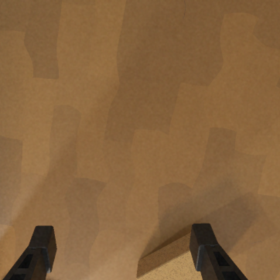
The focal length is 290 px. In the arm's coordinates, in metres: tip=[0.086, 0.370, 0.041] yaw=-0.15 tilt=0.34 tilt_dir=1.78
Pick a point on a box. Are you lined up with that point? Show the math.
Box: at (171, 271)
Going straight down, the gripper lands at: (137, 176)
Error right in the picture ≈ 0.030 m
Error up in the picture ≈ -0.077 m
Picture right, in the arm's axes = (cos(yaw), sin(yaw)) = (cos(-0.15), sin(-0.15)) = (0.989, -0.149)
Picture up, in the arm's axes = (-sin(yaw), cos(yaw)) = (0.149, 0.989)
Move = error right × picture right + error up × picture up = 0.030 × (0.989, -0.149) + (-0.077) × (0.149, 0.989) = (0.018, -0.081) m
Target = tip + move = (0.086, 0.370) + (0.018, -0.081) = (0.104, 0.289) m
Distance to move = √(0.018² + (-0.081)²) = 0.083 m
Lined up (within 0.02 m)? 0.083 ≥ 0.02, so no
